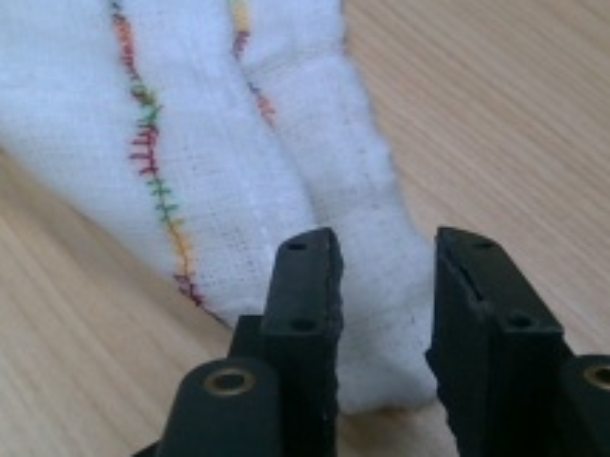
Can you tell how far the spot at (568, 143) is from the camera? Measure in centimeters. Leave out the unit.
15
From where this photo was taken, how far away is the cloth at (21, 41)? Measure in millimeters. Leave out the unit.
145
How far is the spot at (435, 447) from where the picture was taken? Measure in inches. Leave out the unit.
5
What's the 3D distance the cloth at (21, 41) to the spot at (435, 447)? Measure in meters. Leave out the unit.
0.13
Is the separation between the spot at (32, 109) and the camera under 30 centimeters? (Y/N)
Y
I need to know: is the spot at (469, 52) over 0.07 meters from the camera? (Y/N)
Y
